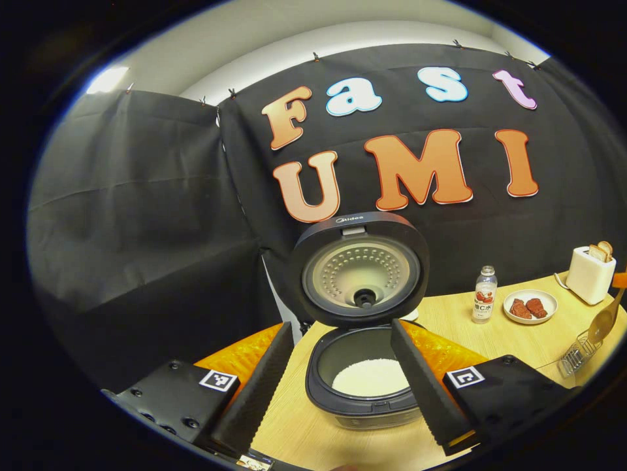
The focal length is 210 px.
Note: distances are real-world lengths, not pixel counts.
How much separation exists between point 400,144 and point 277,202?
0.623 m

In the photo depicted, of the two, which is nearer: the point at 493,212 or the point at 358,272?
the point at 358,272

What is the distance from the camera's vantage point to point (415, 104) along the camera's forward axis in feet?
1.836

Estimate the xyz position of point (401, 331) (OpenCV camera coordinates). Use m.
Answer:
(0.057, 0.073, 0.117)

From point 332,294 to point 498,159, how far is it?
732mm

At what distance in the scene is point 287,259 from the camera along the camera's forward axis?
1051 mm

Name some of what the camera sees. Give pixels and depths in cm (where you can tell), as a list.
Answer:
- wooden spoon [607,317]
- rice cooker [362,386]: 31.7 cm
- wire chopstick holder [574,356]

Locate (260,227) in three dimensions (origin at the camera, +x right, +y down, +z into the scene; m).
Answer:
(-0.269, -0.043, 1.041)

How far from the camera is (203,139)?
891mm

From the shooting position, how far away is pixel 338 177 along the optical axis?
78.2cm

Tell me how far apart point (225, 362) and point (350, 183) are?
768 mm

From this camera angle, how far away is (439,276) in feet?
2.187

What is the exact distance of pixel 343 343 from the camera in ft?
1.199

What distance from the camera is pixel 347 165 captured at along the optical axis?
0.752 m

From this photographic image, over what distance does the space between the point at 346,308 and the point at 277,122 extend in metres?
0.942

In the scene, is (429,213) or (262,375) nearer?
(262,375)

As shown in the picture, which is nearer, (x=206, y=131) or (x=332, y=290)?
(x=332, y=290)

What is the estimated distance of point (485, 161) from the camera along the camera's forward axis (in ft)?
1.589
